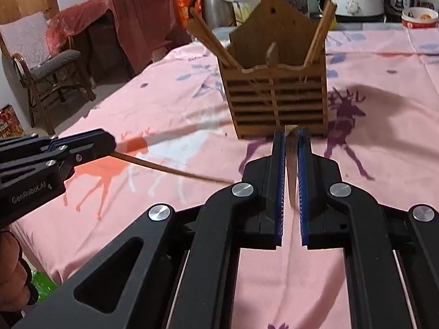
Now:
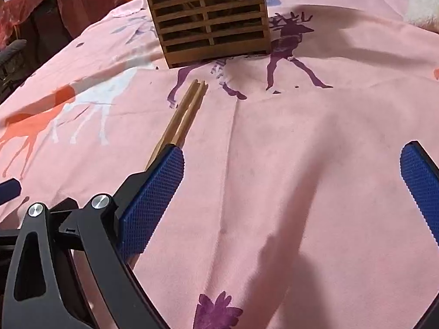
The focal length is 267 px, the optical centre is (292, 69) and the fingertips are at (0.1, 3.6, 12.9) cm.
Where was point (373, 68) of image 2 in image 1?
[410, 165]
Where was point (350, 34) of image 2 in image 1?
[396, 123]
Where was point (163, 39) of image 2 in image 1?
[234, 114]
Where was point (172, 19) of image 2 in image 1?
[244, 101]
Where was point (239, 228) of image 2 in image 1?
[298, 282]
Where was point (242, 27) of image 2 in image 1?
[305, 115]
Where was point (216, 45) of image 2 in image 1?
[282, 126]
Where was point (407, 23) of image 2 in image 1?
out of view
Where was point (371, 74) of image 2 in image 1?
[407, 170]
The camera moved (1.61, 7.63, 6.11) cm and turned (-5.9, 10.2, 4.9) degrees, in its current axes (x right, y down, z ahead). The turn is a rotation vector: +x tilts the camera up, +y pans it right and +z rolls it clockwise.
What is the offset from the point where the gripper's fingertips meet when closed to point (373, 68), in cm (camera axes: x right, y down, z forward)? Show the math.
Same point in image 1: (410, 165)
Lens distortion: too large to triangulate
Depth by eye ≈ 26.6 cm
Right of the camera ≈ 8.3 cm
Down from the camera ≈ -0.1 cm
Offset = (right, down, depth) - fingertips = (8.3, -0.1, 26.6) - (0.1, 3.6, 12.9) = (8.2, -3.7, 13.7) cm
Would the fingertips close on that exact spot? no
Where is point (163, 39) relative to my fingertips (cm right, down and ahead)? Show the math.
Same point in image 1: (234, 114)
Lens distortion: too large to triangulate
Depth by eye ≈ 31.1 cm
Right of the camera ≈ -16.5 cm
Down from the camera ≈ -3.8 cm
Offset = (right, down, depth) - fingertips = (-16.5, -3.8, 31.1) - (0.1, 3.6, 12.9) = (-16.6, -7.4, 18.2) cm
Would the fingertips close on that exact spot? no
